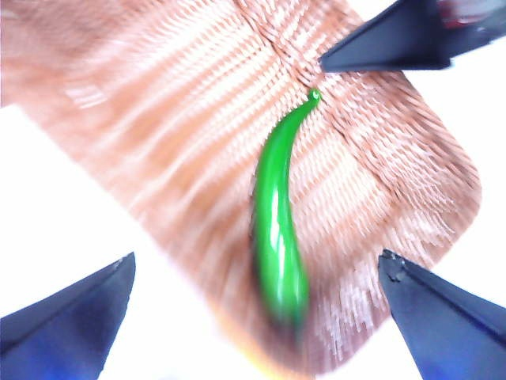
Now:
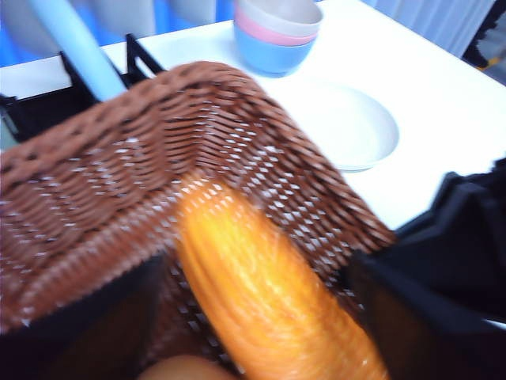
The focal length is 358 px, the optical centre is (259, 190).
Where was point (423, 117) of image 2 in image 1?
out of view
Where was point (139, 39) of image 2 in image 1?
out of view
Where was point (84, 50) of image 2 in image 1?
out of view
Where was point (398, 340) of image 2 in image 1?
on the gripper
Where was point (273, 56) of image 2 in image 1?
out of view
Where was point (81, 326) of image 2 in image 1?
on the gripper
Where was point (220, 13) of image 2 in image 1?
out of view
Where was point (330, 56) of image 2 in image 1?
out of view
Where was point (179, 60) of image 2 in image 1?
out of view
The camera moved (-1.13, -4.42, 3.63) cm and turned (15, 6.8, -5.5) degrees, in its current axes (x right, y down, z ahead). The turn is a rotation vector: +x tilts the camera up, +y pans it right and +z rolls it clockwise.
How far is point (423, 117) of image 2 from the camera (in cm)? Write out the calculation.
In image 1: out of view, so can't triangulate
Depth by eye: about 63.1 cm
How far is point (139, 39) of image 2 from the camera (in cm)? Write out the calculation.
In image 1: out of view, so can't triangulate
Depth by eye: about 64.1 cm
